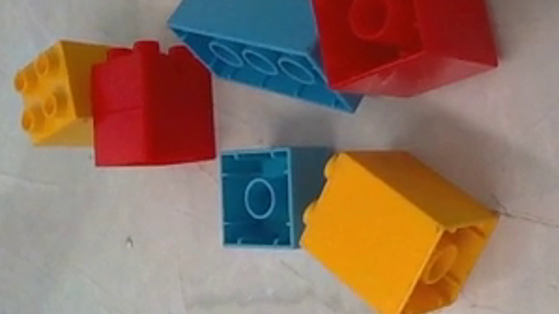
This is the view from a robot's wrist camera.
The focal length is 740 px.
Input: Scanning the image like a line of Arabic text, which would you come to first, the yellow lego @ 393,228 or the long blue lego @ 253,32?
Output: the yellow lego
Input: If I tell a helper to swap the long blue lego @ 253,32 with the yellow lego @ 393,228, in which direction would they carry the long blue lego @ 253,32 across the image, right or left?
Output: right
